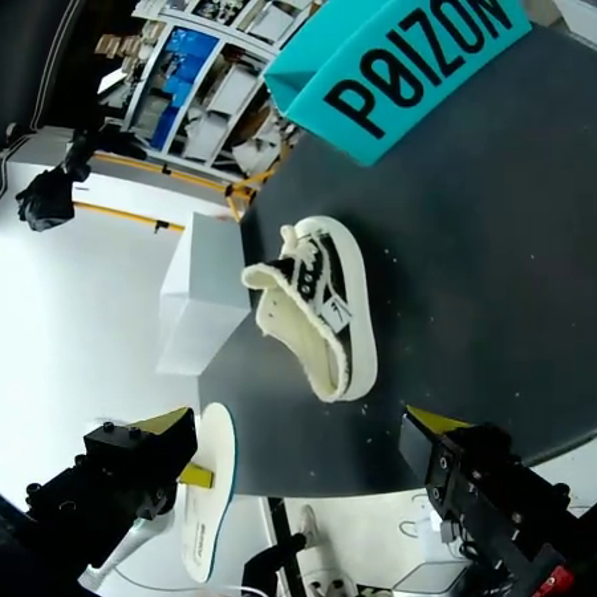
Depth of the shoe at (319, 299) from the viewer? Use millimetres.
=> about 307 mm
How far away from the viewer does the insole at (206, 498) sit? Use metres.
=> about 0.258 m
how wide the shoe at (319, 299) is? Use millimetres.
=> about 139 mm
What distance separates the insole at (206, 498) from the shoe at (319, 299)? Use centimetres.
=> about 26.5 cm
